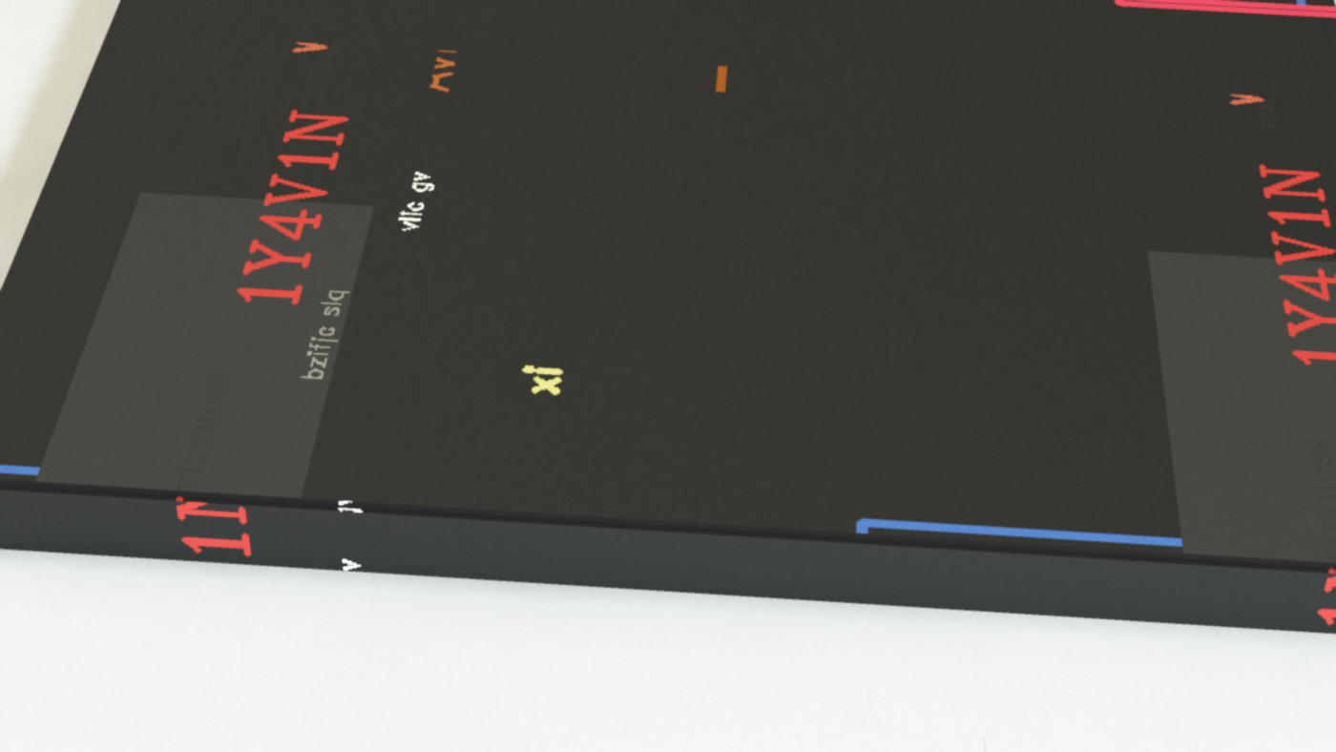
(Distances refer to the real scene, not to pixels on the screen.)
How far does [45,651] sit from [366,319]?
6.7 cm

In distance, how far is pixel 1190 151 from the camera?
0.40 meters

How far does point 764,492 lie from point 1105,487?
0.152 feet

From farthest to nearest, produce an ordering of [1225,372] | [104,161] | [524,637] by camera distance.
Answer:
[104,161] > [1225,372] > [524,637]

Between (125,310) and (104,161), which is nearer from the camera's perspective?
(125,310)

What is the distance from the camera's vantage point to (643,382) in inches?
13.89

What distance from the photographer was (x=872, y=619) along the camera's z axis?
337mm

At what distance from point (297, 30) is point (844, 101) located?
92 mm

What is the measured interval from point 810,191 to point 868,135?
0.69 inches

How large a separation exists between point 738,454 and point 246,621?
7.0cm

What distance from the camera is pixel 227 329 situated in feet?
1.18

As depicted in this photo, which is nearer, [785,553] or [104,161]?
[785,553]

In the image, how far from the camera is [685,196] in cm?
38.4

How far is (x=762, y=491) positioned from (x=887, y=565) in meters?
0.02

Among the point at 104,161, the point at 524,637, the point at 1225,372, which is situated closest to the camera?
the point at 524,637

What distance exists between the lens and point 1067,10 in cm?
42.4

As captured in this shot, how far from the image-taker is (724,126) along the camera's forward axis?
39.8 centimetres

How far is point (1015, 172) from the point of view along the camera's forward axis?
39.1 centimetres

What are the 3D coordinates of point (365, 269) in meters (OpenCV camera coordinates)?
(-0.045, -0.016, 0.370)

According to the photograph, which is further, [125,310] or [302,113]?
[302,113]

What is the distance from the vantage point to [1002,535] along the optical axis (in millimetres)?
332

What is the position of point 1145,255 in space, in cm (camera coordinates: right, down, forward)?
(7.2, -1.8, 37.6)

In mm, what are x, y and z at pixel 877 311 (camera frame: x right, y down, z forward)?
(31, -9, 365)
